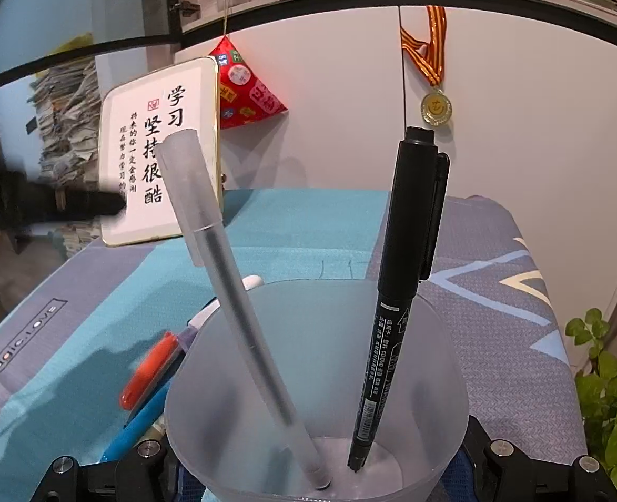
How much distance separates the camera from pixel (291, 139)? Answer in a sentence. From where the picture was taken, pixel (291, 139) is about 63.8 centimeters away.
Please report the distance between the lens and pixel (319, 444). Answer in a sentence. Seen from the camera, pixel (319, 444) lies at a depth of 14.0 centimeters.
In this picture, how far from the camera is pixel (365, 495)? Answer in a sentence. Pixel (365, 495) lies at roughly 11.2 centimeters from the camera.
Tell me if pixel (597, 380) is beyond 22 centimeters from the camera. Yes
